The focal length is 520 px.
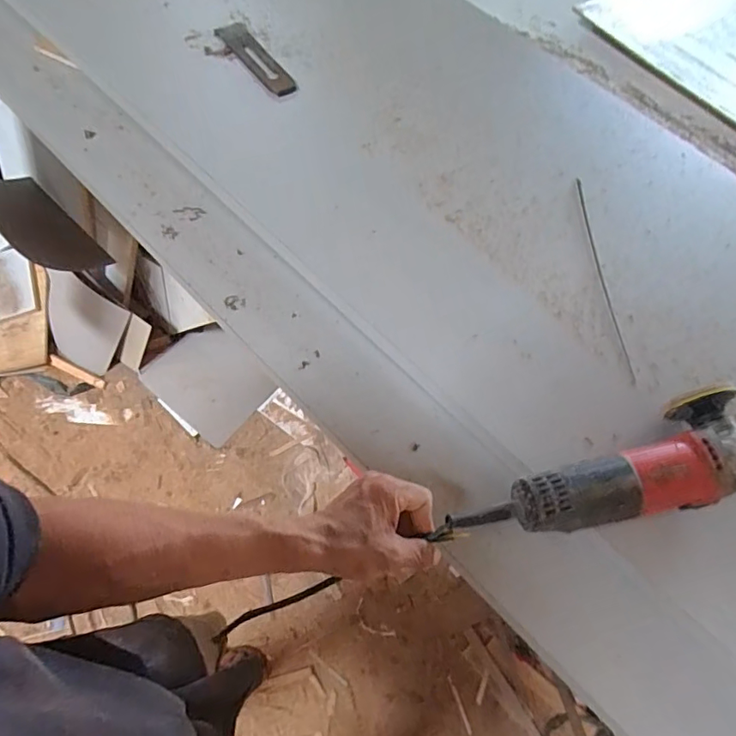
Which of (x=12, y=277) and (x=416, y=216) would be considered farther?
(x=12, y=277)

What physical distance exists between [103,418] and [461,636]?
3.521 feet

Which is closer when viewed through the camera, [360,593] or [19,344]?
[360,593]

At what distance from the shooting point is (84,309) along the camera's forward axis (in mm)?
1341

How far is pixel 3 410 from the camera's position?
1.34m

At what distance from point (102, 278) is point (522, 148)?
3.458 feet

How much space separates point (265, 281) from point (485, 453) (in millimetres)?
330

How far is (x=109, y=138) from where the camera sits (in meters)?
0.73

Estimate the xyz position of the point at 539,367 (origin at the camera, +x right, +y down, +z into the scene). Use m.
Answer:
(0.195, 0.000, 0.588)

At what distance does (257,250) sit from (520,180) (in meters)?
0.38

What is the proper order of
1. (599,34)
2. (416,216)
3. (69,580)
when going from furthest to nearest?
(599,34) > (416,216) > (69,580)

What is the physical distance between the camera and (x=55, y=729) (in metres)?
0.26

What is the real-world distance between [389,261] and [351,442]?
230 millimetres

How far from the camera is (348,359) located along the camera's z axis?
1.953 feet

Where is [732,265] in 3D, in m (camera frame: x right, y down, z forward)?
(0.488, -0.137, 0.689)

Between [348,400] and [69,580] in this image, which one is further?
[348,400]

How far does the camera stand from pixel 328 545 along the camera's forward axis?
1.365 ft

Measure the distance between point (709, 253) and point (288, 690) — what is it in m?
1.15

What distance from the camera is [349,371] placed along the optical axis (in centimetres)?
59.0

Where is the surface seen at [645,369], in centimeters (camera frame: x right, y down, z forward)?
(32.3, 0.1, 60.0)

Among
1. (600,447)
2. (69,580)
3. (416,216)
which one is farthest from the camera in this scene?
(416,216)

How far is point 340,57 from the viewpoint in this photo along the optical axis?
0.77m

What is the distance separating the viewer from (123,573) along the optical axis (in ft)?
1.19
